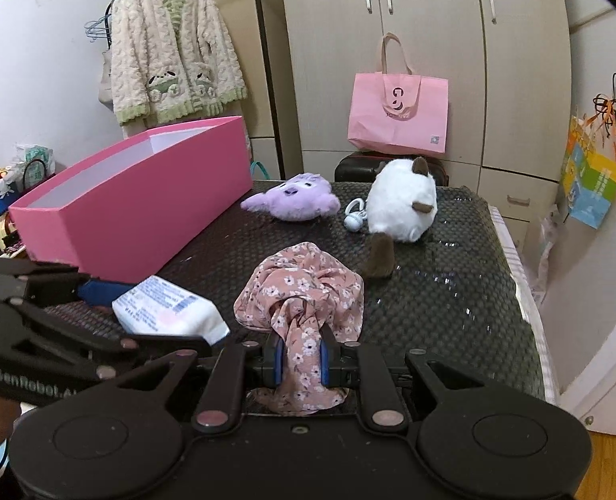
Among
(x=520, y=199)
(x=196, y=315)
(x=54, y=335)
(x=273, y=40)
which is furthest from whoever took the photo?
(x=273, y=40)

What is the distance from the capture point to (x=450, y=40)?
714mm

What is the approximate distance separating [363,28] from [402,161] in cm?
86.9

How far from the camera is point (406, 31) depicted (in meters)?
0.75

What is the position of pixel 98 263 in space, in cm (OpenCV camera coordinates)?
(-17.3, 0.9, 20.2)

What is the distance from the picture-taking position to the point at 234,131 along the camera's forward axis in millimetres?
364

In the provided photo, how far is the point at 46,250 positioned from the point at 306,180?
0.29 metres

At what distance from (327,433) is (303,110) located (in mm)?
1151

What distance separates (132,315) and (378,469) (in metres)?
0.16

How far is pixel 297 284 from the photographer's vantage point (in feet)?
0.46

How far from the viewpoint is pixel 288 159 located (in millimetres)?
1239

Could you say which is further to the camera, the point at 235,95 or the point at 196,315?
the point at 235,95

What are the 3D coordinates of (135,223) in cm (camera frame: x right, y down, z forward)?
(-15.6, -2.6, 23.7)

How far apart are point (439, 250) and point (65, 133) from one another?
64.43 inches

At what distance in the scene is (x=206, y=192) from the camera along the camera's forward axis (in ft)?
1.09

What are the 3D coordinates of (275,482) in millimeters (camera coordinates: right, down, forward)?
(-5, 39, 38)

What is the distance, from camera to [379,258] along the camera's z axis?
0.792ft

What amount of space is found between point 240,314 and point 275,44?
1.29 metres

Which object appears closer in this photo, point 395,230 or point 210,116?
point 395,230

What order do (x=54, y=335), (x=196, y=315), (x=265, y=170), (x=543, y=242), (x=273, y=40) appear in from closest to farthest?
(x=54, y=335)
(x=196, y=315)
(x=543, y=242)
(x=273, y=40)
(x=265, y=170)

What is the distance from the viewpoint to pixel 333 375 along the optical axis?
0.307ft

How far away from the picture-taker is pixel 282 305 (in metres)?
0.13

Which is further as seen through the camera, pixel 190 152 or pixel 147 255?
pixel 190 152
